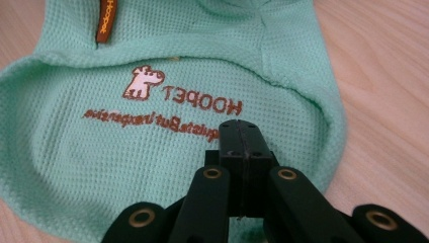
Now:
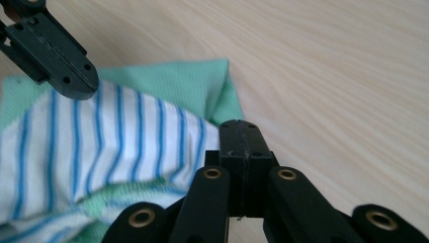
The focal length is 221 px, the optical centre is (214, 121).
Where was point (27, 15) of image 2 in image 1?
moved
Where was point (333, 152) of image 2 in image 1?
out of view
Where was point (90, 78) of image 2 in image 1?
moved
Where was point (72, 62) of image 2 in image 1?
moved
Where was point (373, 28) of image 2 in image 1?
out of view
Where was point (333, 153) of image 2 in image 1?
out of view
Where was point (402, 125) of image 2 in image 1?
out of view
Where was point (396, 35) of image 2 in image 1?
out of view
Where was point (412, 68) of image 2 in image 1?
out of view
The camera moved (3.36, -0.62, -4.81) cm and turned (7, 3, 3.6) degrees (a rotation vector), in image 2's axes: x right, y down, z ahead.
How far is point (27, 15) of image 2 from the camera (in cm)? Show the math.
In image 1: it moved, so can't triangulate
Depth by eye ≈ 10.3 cm
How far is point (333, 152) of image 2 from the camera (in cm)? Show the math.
In image 1: out of view, so can't triangulate
Depth by eye ≈ 16.5 cm
